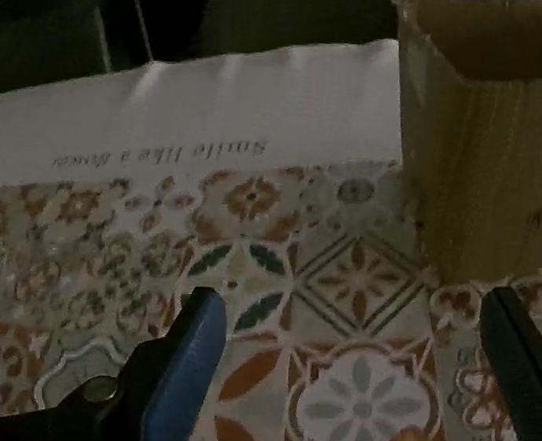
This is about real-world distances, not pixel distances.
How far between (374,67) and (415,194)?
274mm

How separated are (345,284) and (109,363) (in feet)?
0.56

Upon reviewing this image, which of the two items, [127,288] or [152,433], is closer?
[152,433]

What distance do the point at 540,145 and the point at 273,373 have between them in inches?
7.93

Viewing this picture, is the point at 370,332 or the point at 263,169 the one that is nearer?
the point at 370,332

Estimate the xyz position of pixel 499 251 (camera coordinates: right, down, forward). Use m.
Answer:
(0.142, 0.022, 0.279)

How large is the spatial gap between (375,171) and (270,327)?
0.18 meters

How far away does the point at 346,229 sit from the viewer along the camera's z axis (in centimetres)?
36.5

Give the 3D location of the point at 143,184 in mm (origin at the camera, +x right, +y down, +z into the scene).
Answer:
(-126, -33, 463)

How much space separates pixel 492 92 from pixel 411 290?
15.0cm

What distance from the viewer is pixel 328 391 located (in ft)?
0.88

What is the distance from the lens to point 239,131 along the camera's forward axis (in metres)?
0.51

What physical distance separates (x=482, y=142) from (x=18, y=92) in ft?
2.58

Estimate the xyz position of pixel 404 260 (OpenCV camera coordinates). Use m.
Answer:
(0.093, 0.029, 0.331)

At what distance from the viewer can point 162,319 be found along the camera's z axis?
331 millimetres

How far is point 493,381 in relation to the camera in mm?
246

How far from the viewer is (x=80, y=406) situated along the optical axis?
0.262ft

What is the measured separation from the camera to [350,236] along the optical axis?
35.9cm

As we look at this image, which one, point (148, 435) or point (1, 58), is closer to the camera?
point (148, 435)

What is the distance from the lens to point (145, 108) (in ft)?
1.94

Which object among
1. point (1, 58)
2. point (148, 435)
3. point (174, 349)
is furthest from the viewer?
point (1, 58)

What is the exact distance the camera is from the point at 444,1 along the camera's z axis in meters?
0.31

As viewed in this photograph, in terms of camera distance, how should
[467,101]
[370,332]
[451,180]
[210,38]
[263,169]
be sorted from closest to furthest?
[467,101] → [451,180] → [370,332] → [263,169] → [210,38]
